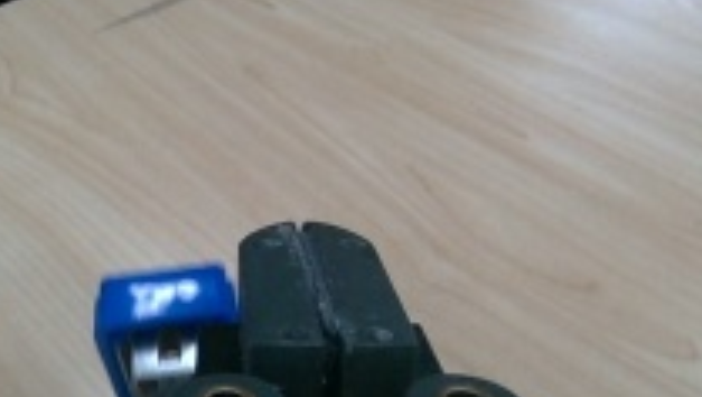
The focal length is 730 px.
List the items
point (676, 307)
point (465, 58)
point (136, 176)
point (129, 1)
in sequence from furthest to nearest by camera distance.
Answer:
point (129, 1) > point (465, 58) > point (136, 176) > point (676, 307)

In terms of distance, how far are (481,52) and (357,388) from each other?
36.8 cm

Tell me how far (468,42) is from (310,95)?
101 mm

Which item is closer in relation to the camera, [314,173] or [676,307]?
[676,307]

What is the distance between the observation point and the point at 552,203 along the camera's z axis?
340mm

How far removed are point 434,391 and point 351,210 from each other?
10.09 inches

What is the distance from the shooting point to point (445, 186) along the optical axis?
1.128 ft

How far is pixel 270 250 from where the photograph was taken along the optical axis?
0.321ft

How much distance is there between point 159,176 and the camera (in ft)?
1.112

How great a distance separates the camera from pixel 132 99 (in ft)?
1.253

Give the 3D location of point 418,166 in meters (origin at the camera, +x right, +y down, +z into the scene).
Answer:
(0.030, -0.014, 0.353)

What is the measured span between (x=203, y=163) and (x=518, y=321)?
0.160 metres

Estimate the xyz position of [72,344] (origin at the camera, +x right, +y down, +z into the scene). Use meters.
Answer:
(-0.108, 0.057, 0.269)

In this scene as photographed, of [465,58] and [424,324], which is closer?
[424,324]

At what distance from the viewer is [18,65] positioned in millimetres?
400

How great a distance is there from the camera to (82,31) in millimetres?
426

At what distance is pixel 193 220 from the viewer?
320mm

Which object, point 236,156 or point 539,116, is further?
point 539,116

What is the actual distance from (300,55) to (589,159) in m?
0.162

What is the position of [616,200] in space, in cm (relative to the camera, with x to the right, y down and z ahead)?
(11.5, 0.2, 34.3)

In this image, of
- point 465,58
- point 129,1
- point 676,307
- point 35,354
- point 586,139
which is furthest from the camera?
point 129,1

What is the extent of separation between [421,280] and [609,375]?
76 mm

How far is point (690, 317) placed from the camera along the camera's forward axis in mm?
298
